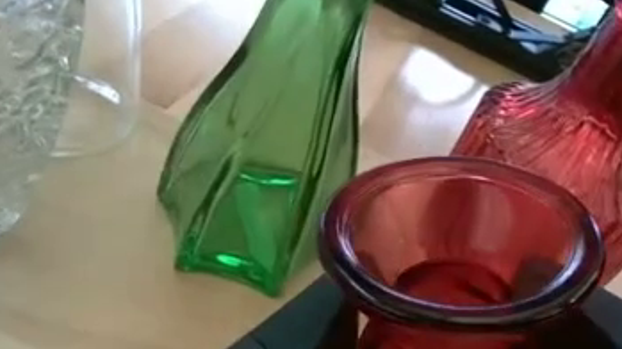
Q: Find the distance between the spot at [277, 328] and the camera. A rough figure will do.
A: The spot at [277, 328] sits about 8 cm away.
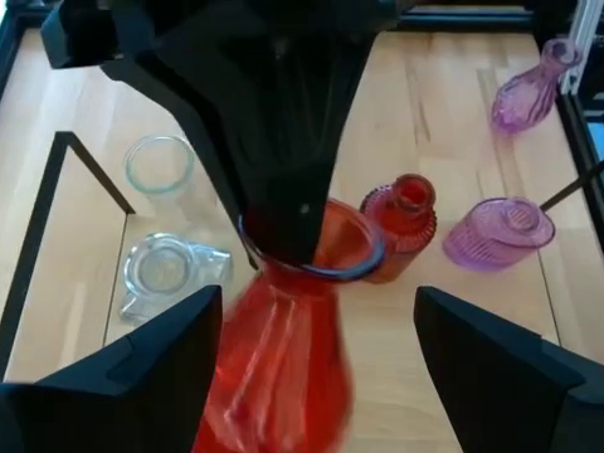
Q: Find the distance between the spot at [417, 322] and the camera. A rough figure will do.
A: The spot at [417, 322] sits about 11 cm away.
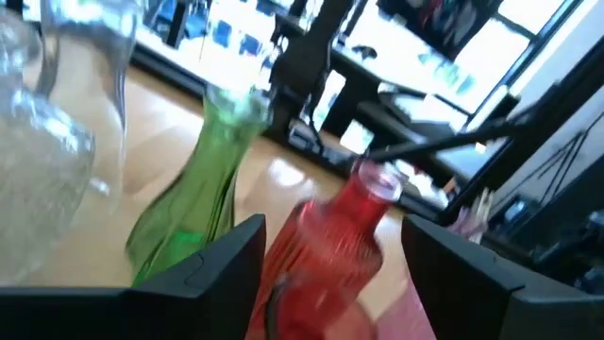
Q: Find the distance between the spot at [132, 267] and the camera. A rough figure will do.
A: The spot at [132, 267] sits about 19 cm away.
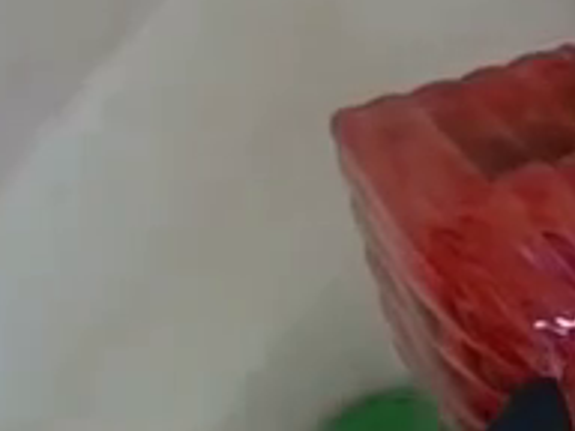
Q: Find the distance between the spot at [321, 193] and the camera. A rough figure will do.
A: The spot at [321, 193] sits about 31 cm away.
